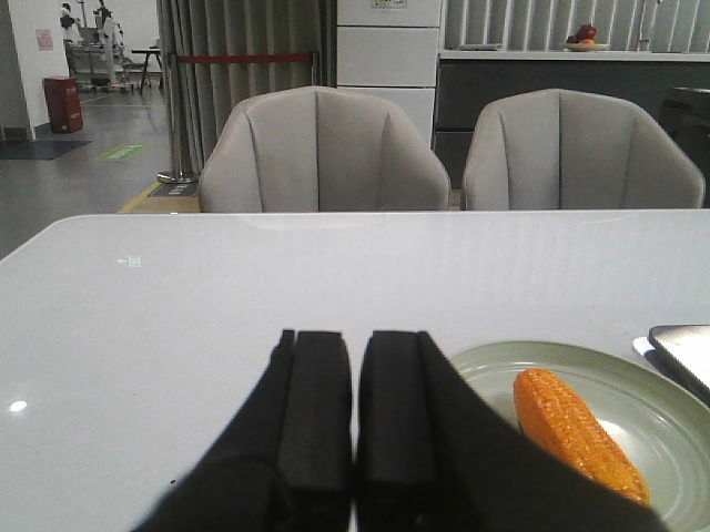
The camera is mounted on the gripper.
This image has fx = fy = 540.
Tell which is farther away: the corn at 576,433 or the plate at 666,421. Use a full sentence.
Answer:
Between the corn at 576,433 and the plate at 666,421, the more distant from the lens is the plate.
Check: the spot at pixel 557,389 nearer than 31 inches to camera?
Answer:
Yes
quick check: the spot at pixel 155,513 or the spot at pixel 43,413 closer to cam? Use a full sentence.
Answer:
In the depth comparison of the spot at pixel 155,513 and the spot at pixel 43,413, the closer one is the spot at pixel 155,513.
Can you see whether the spot at pixel 651,492 or the spot at pixel 209,440 is farther from the camera? Use a full sentence.
Answer:
Of the spot at pixel 651,492 and the spot at pixel 209,440, the more distant from the viewpoint is the spot at pixel 209,440.
